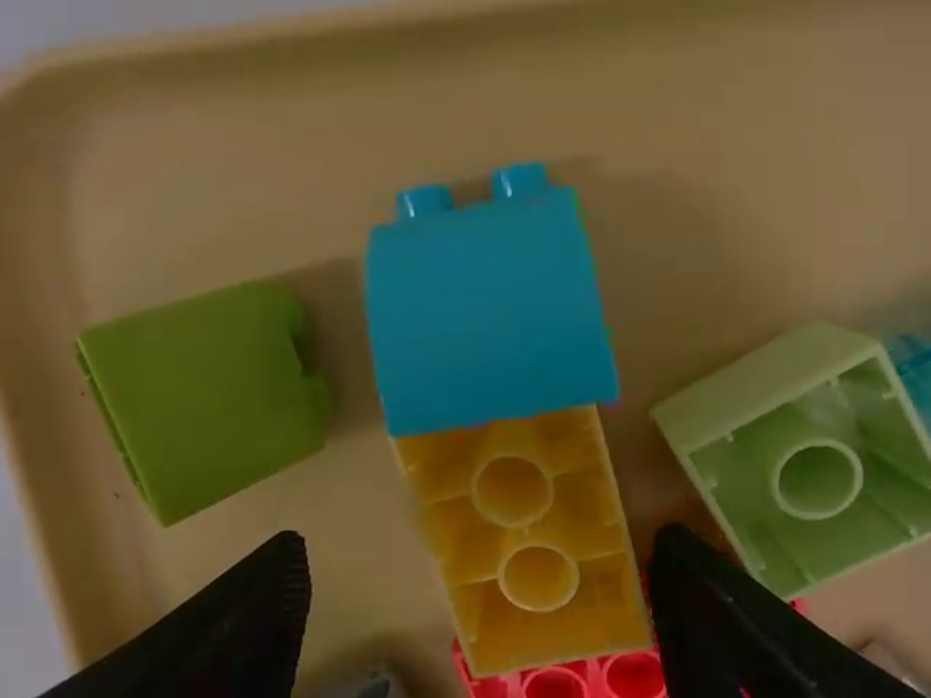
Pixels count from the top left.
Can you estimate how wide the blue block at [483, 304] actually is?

1.3 inches

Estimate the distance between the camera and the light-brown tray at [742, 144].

4.0 inches

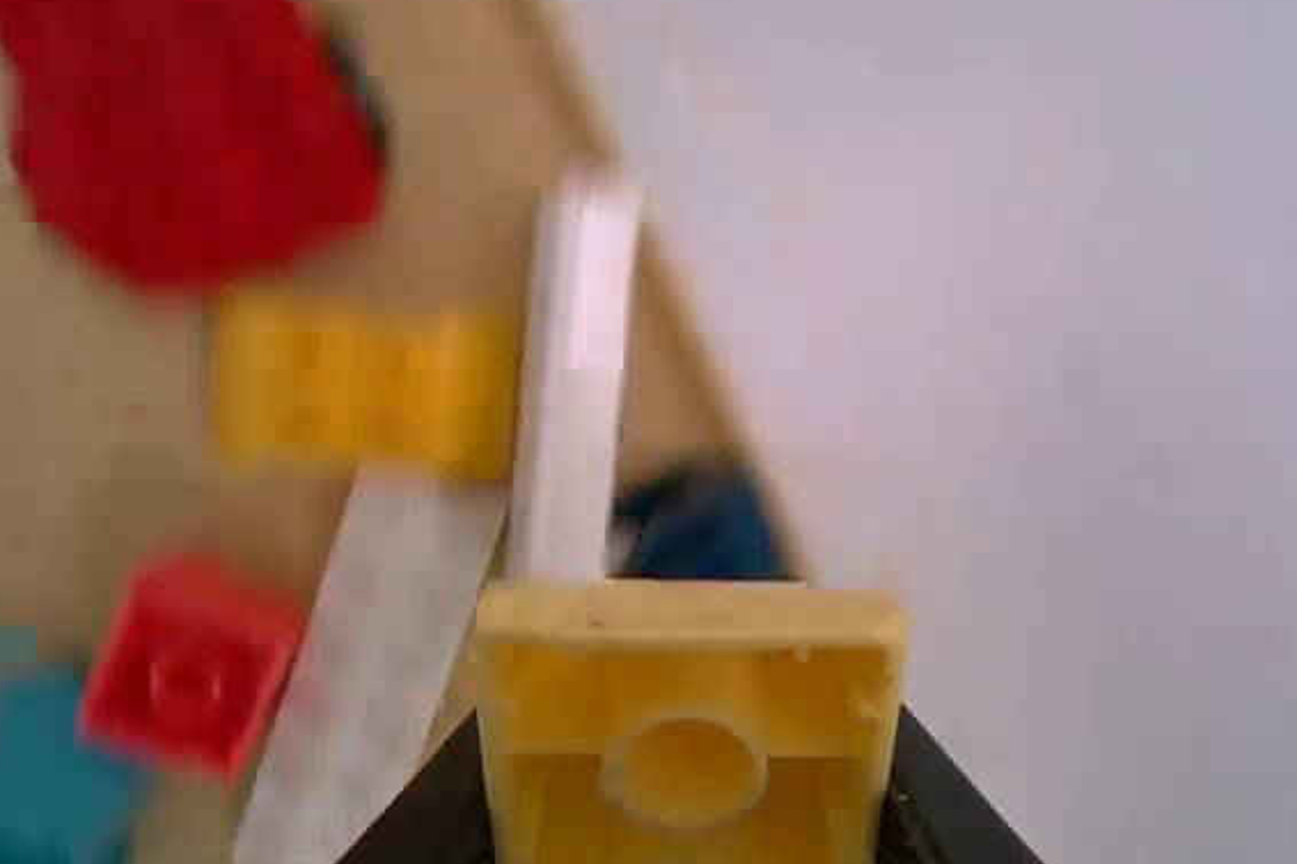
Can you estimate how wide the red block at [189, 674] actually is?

1.3 inches

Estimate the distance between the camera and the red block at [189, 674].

7.0 inches

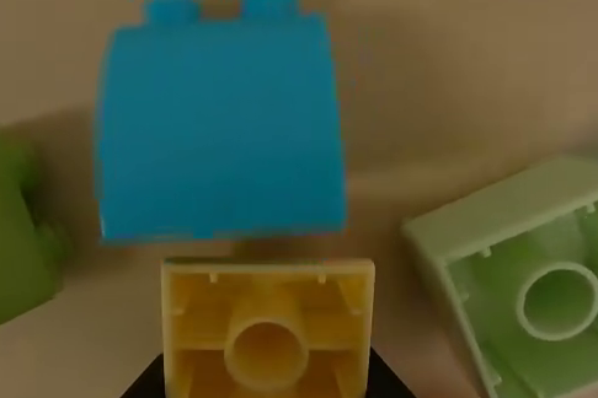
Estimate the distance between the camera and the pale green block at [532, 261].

3.1 inches

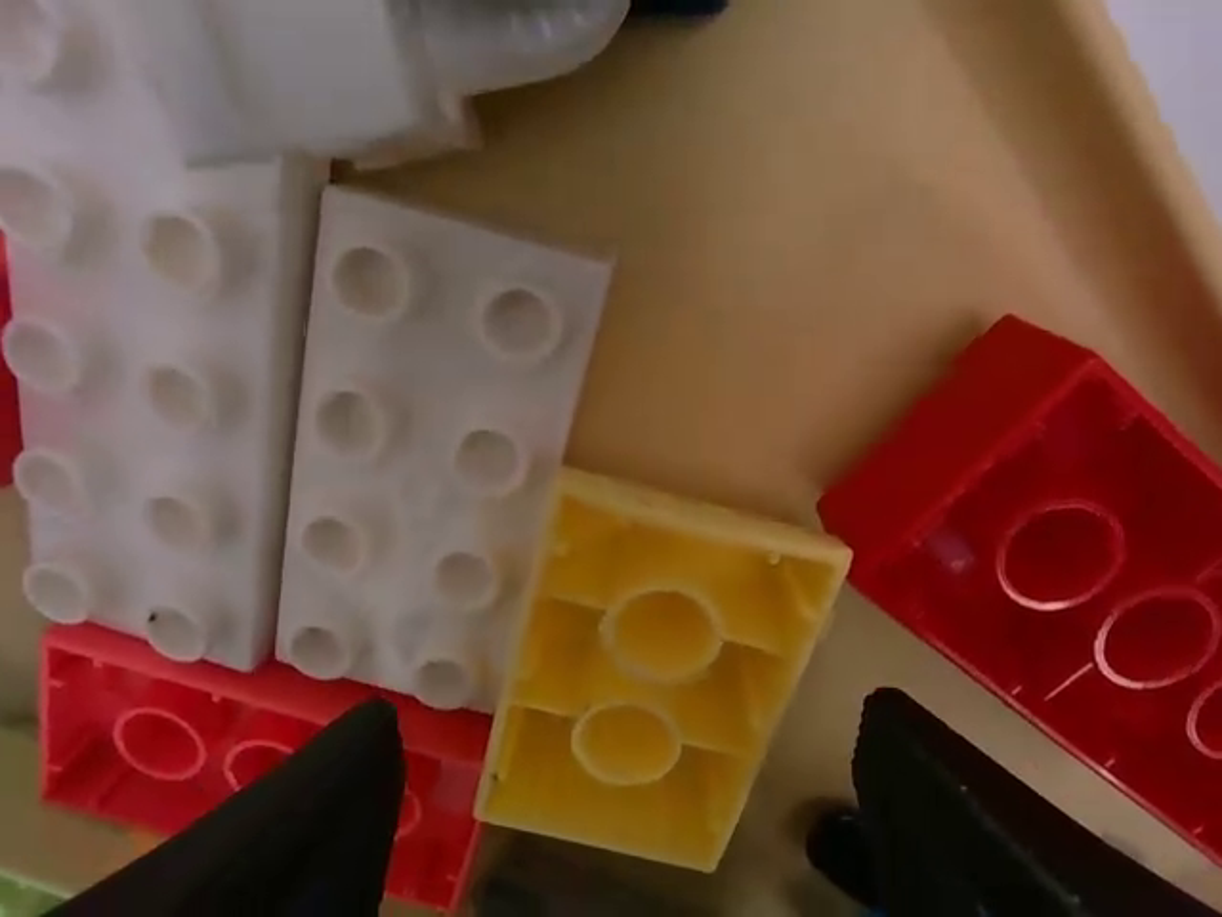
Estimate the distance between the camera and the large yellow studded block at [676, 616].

3.5 inches

